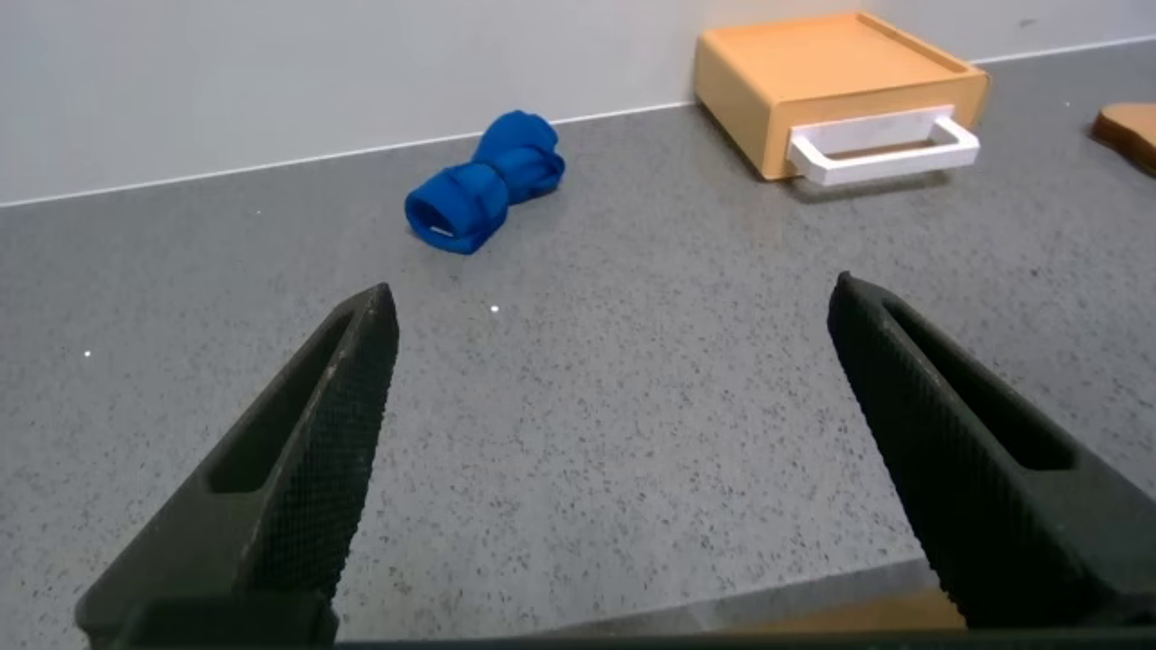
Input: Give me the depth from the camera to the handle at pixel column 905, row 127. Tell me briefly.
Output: Maybe 51.7 cm.
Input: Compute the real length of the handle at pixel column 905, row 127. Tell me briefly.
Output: 15.5 cm.
